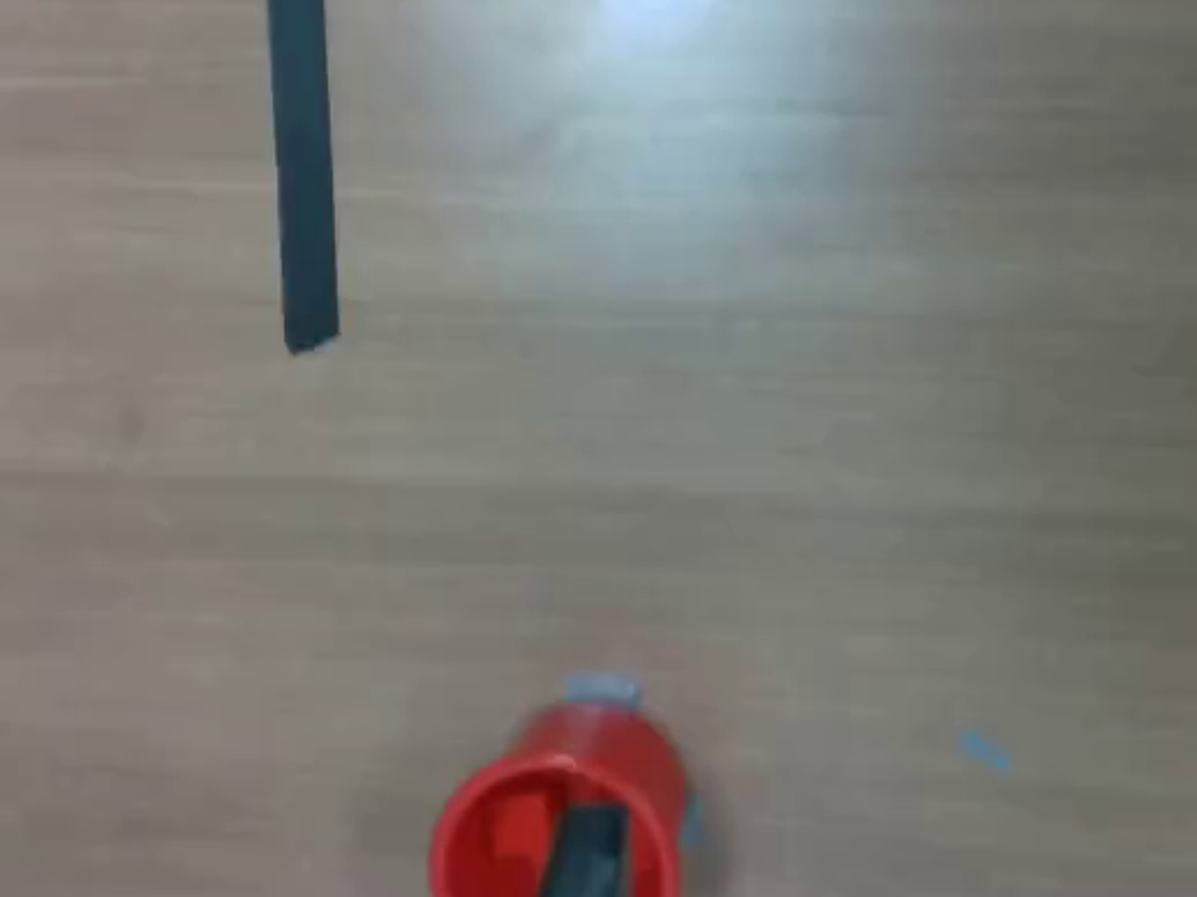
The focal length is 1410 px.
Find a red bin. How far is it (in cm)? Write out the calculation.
Pixel: (583, 754)
Edges: (447, 804), (685, 804)
Span in pixels = 685 - 447 = 238 px
True span ≈ 9.4 cm
Depth = focal length · true span / span in pixels = 1410 · 9.4 / 238 = 55.7 cm
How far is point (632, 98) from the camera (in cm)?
55.9
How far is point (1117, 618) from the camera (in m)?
0.569
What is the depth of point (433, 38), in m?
0.564
